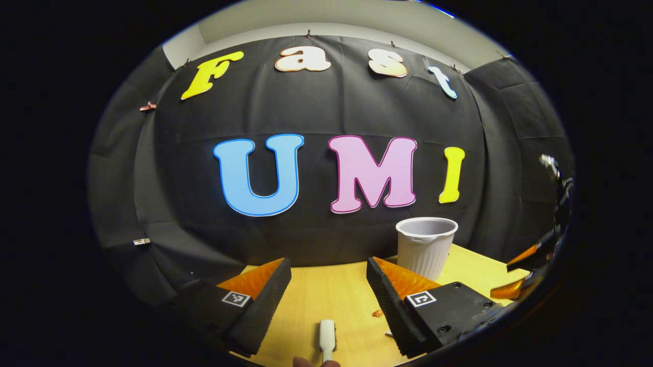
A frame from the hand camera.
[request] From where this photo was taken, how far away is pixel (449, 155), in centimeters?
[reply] around 52.9 cm
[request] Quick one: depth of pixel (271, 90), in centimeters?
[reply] around 40.8 cm
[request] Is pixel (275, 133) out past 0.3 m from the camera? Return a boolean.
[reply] true
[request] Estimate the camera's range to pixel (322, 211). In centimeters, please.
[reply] around 51.1 cm
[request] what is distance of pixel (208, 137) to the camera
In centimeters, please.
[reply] around 40.6 cm
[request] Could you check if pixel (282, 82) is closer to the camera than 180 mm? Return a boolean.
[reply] false
